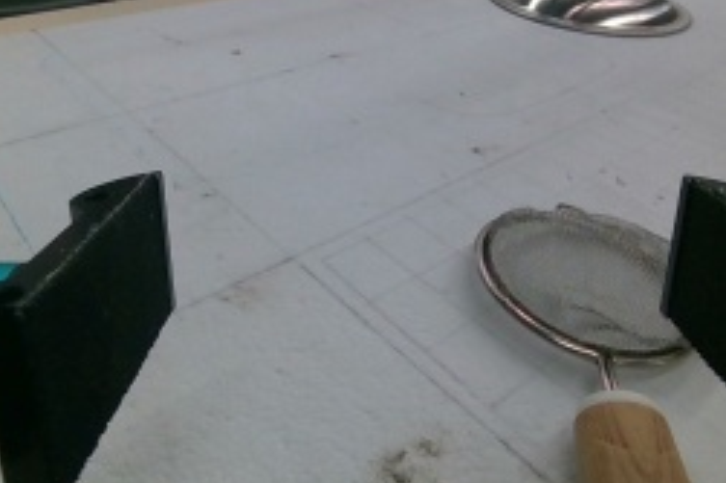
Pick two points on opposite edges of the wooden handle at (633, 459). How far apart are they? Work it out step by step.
Real size ≈ 2.1 cm
Edges: (579, 469), (679, 452)
Apparent size = √((679 − 579)² + (469 − 452)²) = 101 px
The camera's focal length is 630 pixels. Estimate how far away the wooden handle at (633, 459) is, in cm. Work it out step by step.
Depth = focal length × real size / apparent size = 630 × 2.1 / 101 = 13.1 cm
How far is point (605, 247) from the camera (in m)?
0.219
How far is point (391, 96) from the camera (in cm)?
31.6
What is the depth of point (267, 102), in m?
0.302
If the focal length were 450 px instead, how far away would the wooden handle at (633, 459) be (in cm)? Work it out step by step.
Depth = focal length × real size / apparent size = 450 × 2.1 / 101 = 9.4 cm
